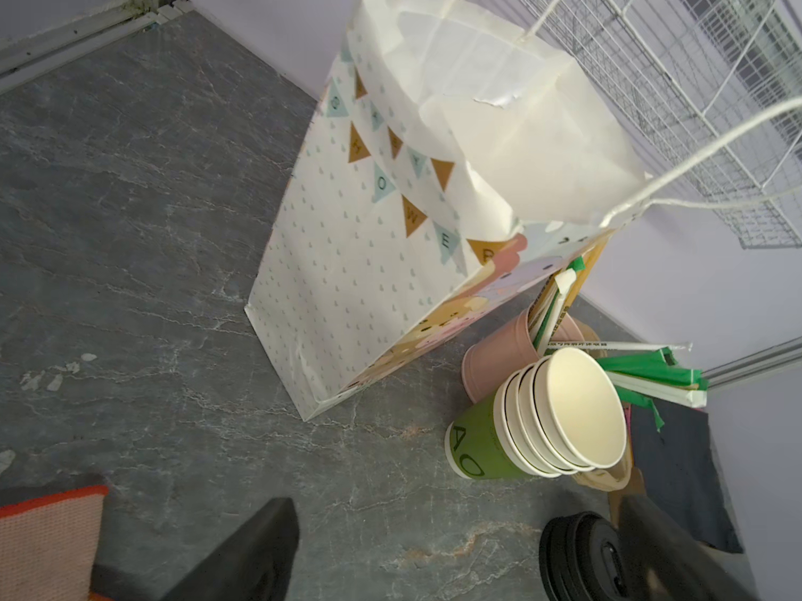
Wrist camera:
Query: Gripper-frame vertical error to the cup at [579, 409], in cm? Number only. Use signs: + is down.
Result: 11.3
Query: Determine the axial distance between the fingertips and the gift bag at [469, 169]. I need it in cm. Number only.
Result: 6.7
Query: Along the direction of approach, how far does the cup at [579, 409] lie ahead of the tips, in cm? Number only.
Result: 17.2
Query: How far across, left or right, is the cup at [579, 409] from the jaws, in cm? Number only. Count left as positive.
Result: -11.0
